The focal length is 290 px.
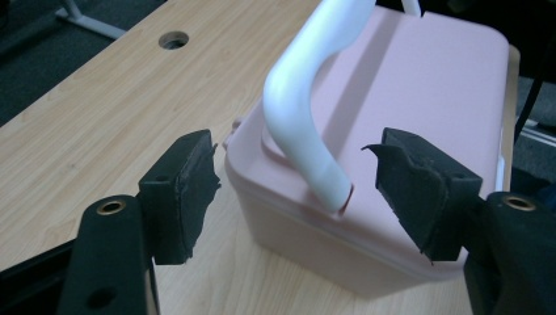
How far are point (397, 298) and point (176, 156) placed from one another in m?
0.263

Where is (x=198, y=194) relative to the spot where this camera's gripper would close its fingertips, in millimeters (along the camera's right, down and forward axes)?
(-30, 16, -17)

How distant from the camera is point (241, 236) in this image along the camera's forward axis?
0.293m

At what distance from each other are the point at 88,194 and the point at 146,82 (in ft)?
0.599

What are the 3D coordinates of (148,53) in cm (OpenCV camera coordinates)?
(-20.6, -16.6, 45.0)

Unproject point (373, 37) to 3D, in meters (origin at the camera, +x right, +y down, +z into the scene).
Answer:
(0.078, -0.100, 0.234)

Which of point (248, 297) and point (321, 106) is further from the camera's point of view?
point (248, 297)

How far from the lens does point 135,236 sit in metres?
0.062

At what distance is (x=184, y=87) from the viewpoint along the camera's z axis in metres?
0.409

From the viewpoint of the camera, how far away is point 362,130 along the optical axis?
19.0 cm

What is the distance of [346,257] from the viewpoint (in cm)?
19.8

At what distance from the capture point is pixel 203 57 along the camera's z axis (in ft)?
1.462

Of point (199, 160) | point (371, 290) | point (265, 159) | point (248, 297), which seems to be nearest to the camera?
point (199, 160)

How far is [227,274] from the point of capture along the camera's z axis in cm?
27.4

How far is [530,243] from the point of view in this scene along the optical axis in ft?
0.184

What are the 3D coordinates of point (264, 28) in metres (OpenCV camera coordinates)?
(-0.024, -0.222, 0.487)

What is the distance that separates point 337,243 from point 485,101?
15.2 centimetres

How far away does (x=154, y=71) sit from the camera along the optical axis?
0.427 meters

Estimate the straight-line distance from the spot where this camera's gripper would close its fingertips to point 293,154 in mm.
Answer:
22

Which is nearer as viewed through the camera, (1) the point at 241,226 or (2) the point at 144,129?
(1) the point at 241,226

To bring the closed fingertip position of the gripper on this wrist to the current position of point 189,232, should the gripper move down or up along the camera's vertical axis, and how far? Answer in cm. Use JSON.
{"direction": "down", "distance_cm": 2.6}

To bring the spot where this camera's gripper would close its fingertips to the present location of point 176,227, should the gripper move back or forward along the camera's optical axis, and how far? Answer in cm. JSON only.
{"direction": "back", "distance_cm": 3.1}

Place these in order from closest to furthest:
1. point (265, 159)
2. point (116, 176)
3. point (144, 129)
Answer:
1. point (265, 159)
2. point (116, 176)
3. point (144, 129)

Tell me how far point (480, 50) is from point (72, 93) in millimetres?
488

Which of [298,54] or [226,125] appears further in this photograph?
[226,125]

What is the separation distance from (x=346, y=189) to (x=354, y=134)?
4.9cm

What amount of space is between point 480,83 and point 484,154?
2.51 inches
